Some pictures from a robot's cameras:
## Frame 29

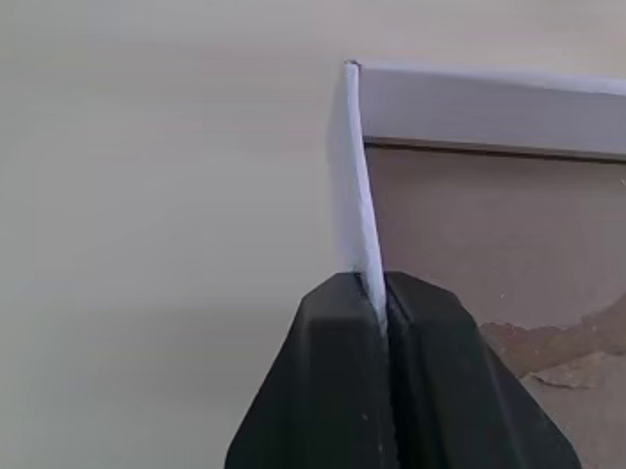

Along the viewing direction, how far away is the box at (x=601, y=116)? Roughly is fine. The box at (x=601, y=116) sits about 5 inches away.
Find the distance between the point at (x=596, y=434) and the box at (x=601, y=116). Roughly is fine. They're about 2 inches apart.
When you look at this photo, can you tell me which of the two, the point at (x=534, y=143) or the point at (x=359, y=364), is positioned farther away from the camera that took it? The point at (x=534, y=143) is further away.
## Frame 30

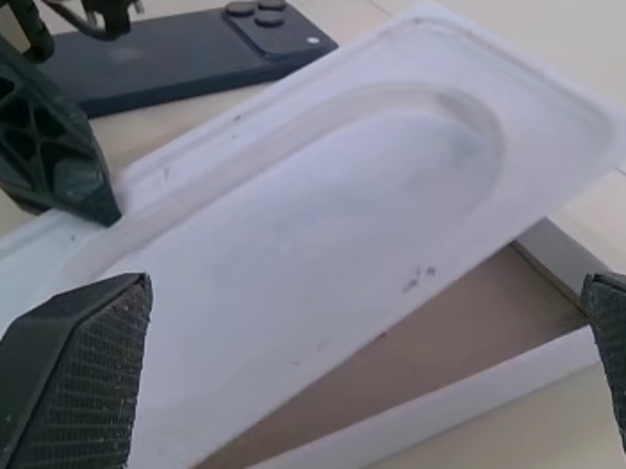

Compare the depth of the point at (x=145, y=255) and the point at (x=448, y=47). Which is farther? The point at (x=448, y=47), it's more distant.
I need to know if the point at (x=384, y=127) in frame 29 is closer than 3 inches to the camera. no
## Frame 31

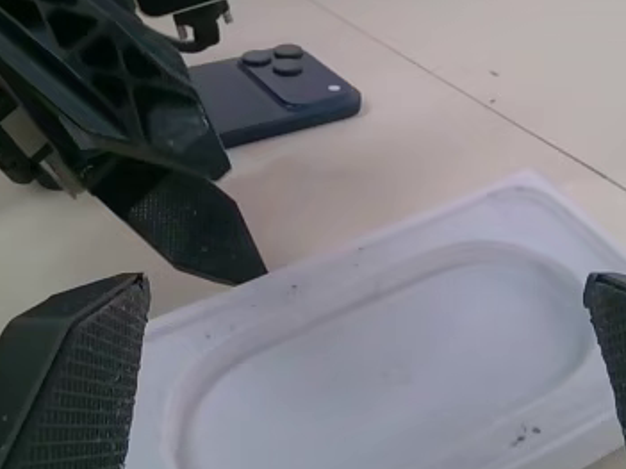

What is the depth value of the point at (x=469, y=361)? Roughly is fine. 9 inches from the camera.
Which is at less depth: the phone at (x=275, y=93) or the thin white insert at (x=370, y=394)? the thin white insert
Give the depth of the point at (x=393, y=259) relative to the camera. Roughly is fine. Maybe 9 inches.
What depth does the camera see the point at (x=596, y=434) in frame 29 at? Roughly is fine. Approximately 4 inches.
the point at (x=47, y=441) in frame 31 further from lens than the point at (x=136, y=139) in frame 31 no
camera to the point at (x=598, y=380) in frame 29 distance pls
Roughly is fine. 4 inches, roughly.
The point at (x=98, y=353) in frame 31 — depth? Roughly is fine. Estimated at 3 inches.
